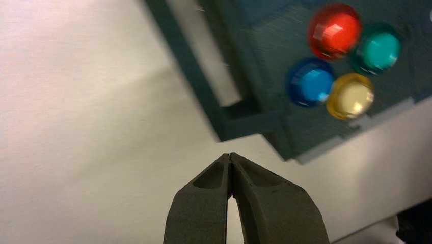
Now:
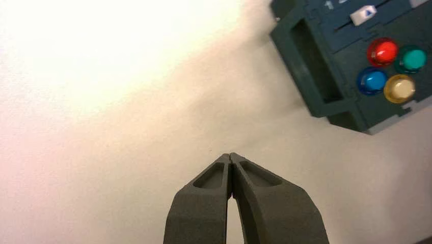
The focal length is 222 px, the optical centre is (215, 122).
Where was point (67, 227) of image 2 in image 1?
out of view
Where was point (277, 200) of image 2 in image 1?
on the gripper
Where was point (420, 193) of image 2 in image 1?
[397, 178]
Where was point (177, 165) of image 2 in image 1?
[99, 139]
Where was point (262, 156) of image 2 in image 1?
hidden
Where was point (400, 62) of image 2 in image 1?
moved
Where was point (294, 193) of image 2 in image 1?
on the gripper
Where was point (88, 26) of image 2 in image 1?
out of view
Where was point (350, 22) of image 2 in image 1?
out of view
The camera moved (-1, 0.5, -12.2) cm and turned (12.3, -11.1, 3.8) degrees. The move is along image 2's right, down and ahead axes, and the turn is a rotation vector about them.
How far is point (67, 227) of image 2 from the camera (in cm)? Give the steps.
Same point in image 1: out of view, so can't triangulate
Estimated depth ≈ 37.8 cm
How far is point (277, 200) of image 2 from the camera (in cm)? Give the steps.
Same point in image 1: it moves with the camera, so can't triangulate
Estimated depth ≈ 7.7 cm
